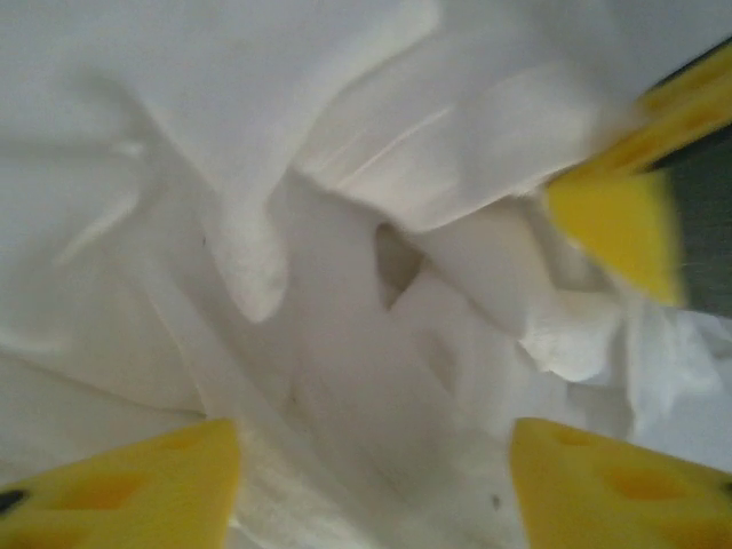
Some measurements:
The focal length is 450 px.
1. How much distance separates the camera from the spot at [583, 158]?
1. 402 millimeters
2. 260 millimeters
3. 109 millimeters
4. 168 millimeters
3.
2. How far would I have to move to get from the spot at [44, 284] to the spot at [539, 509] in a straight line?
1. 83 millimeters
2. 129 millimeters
2.
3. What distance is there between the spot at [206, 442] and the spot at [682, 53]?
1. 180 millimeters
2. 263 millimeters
2.
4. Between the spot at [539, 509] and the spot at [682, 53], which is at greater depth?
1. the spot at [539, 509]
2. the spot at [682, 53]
2.
